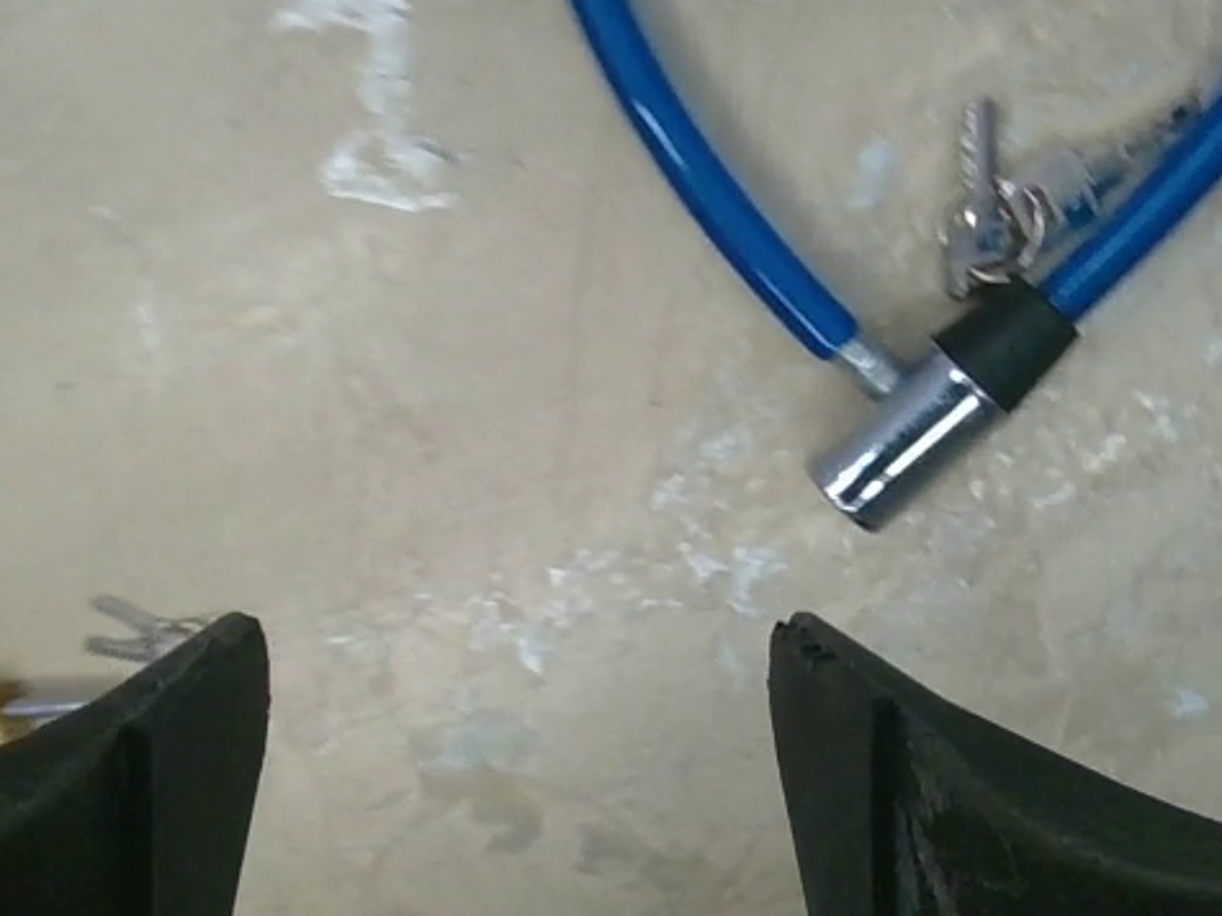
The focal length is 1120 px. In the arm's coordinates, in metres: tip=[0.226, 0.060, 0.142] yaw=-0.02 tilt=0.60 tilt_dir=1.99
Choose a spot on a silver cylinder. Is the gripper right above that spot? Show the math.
Silver cylinder: at (937, 412)
Spot straight below the gripper: (679, 394)
Offset right in the image ≈ 0.059 m
Offset up in the image ≈ 0.005 m
Image right, in the arm's axes = (cos(yaw), sin(yaw)) = (cos(-0.02), sin(-0.02)) = (1.000, -0.020)
Image up, in the arm's axes = (-sin(yaw), cos(yaw)) = (0.020, 1.000)
Move = offset right · image right + offset up · image up = 0.059 · (1.000, -0.020) + 0.005 · (0.020, 1.000) = (0.059, 0.004) m
Goal = tip + move = (0.226, 0.060) + (0.059, 0.004) = (0.285, 0.064) m
Length of the move = √(0.059² + 0.004²) = 0.059 m
Lined up (within 0.02 m)? 0.059 ≥ 0.02, so no
